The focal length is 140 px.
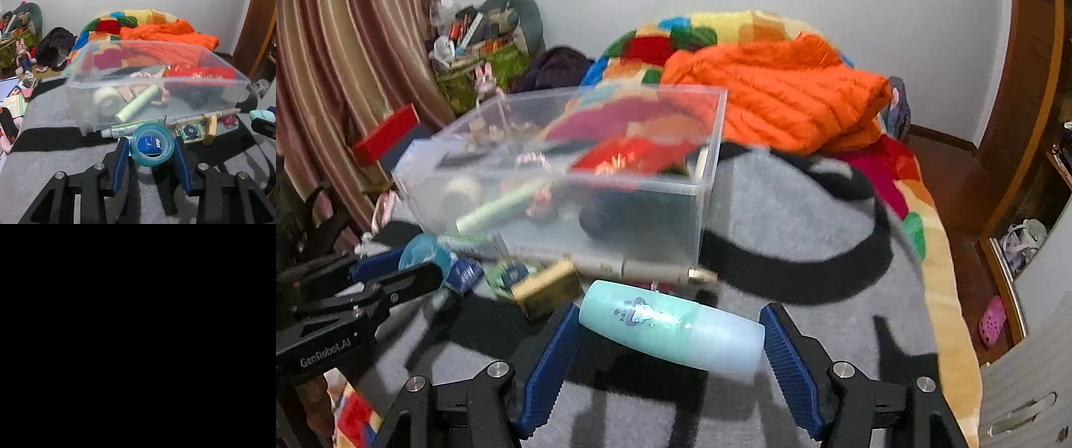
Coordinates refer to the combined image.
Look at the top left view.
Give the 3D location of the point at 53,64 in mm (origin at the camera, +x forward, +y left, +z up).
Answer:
(780, 597, 316)

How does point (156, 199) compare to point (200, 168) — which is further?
point (156, 199)

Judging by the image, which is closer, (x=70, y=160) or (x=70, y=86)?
(x=70, y=86)

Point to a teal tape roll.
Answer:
(151,160)

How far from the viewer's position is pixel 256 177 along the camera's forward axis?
4.54 inches

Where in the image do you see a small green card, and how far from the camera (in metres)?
(190, 132), 0.164 metres

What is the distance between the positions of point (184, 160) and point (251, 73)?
1.63 meters

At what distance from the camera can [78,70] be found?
0.14 metres

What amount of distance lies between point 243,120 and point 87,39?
0.81 m

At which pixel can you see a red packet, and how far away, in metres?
(200, 73), 0.215 metres

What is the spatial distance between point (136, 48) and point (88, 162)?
0.727 feet

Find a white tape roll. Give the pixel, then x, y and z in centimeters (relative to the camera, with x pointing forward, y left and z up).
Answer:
(107, 100), at (14.1, 3.2, 1.2)

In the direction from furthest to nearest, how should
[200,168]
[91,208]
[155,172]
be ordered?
[155,172] → [200,168] → [91,208]

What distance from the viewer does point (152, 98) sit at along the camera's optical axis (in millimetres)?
151

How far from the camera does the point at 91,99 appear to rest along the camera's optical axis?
0.14 m

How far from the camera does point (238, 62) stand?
1803mm

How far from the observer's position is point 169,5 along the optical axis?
52.61 inches

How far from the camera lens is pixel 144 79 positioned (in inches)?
5.22

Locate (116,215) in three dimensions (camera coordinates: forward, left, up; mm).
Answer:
(101, 23, -98)

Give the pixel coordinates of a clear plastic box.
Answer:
(85, 96)

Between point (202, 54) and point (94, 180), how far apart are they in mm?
325

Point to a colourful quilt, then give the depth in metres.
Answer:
(111,22), 0.708 metres

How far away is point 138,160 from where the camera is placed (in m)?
0.11
